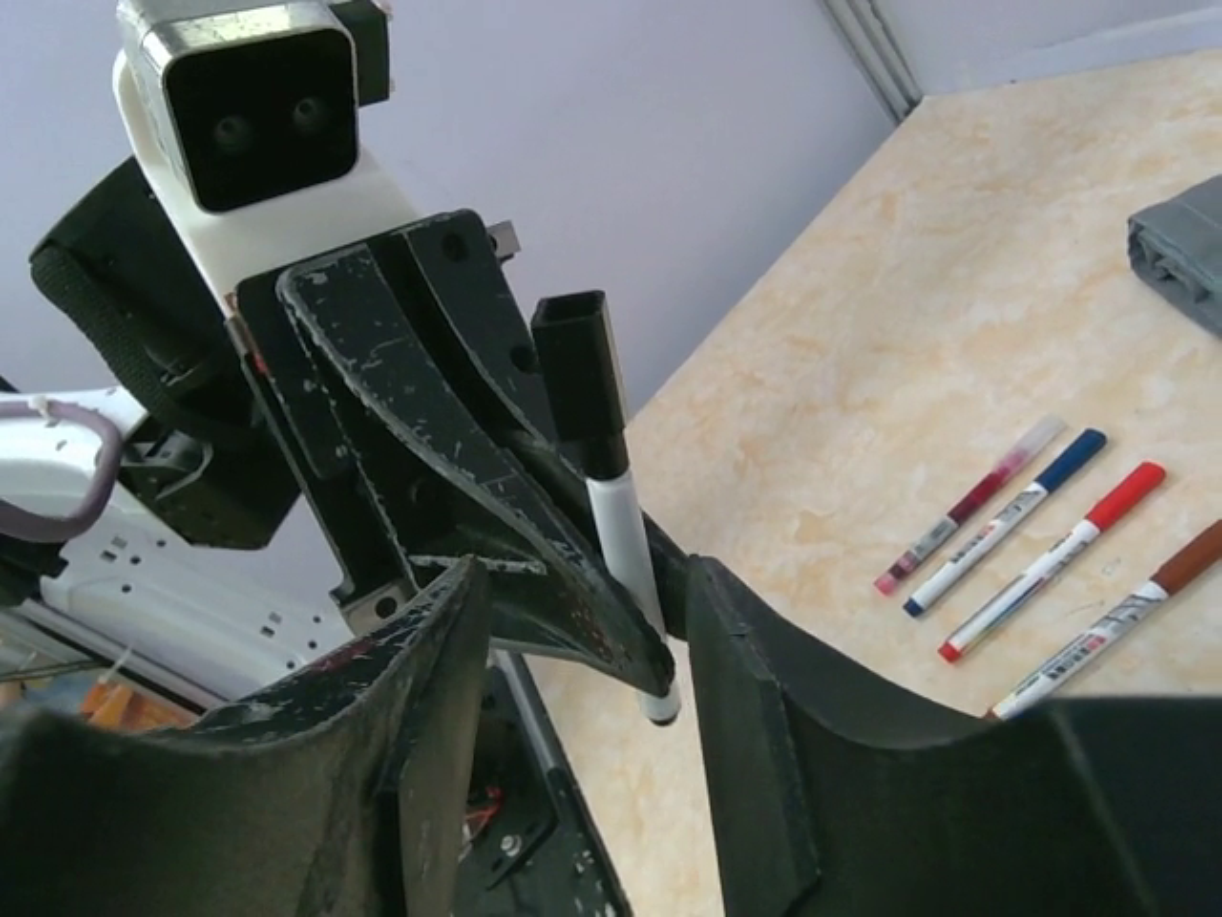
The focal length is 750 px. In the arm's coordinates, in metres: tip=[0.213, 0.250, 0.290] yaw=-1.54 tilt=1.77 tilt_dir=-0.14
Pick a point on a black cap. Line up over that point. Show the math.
Black cap: at (569, 325)
Where the gripper would land: (603, 576)
Gap right in the picture ~ 0.029 m, after correcting for the viewing angle (in raw pixels, the point is left of the landing spot)
Gap up in the picture ~ 0.002 m
Picture right, in the arm's axes = (cos(yaw), sin(yaw)) = (cos(-1.54), sin(-1.54)) = (0.031, -1.000)
Picture up, in the arm's axes = (-sin(yaw), cos(yaw)) = (1.000, 0.031)
Move = gap right * picture right + gap up * picture up = 0.029 * (0.031, -1.000) + 0.002 * (1.000, 0.031) = (0.003, -0.029) m
Goal = tip + move = (0.213, 0.250) + (0.003, -0.029) = (0.216, 0.221) m
Length of the move = sqrt(0.003**2 + (-0.029)**2) = 0.029 m
Lined up before moving (within 0.02 m)? 0.029 >= 0.02, so no
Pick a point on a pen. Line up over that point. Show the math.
Pen: at (1148, 476)
Where the gripper would land: (603, 576)
Gap right in the picture ~ 0.138 m
Gap up in the picture ~ 0.185 m
Picture right, in the arm's axes = (cos(yaw), sin(yaw)) = (cos(-1.54), sin(-1.54)) = (0.031, -1.000)
Picture up, in the arm's axes = (-sin(yaw), cos(yaw)) = (1.000, 0.031)
Move = gap right * picture right + gap up * picture up = 0.138 * (0.031, -1.000) + 0.185 * (1.000, 0.031) = (0.189, -0.132) m
Goal = tip + move = (0.213, 0.250) + (0.189, -0.132) = (0.402, 0.118) m
Length of the move = sqrt(0.189**2 + (-0.132)**2) = 0.231 m
Lined up before moving (within 0.02 m)? 0.231 >= 0.02, so no
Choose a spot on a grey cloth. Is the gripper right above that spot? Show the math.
Grey cloth: at (1173, 234)
Where the gripper would land: (603, 576)
Gap right in the picture ~ 0.232 m
Gap up in the picture ~ 0.305 m
Picture right, in the arm's axes = (cos(yaw), sin(yaw)) = (cos(-1.54), sin(-1.54)) = (0.031, -1.000)
Picture up, in the arm's axes = (-sin(yaw), cos(yaw)) = (1.000, 0.031)
Move = gap right * picture right + gap up * picture up = 0.232 * (0.031, -1.000) + 0.305 * (1.000, 0.031) = (0.312, -0.223) m
Goal = tip + move = (0.213, 0.250) + (0.312, -0.223) = (0.525, 0.027) m
Length of the move = sqrt(0.312**2 + (-0.223)**2) = 0.384 m
Lined up (within 0.02 m)? 0.384 >= 0.02, so no
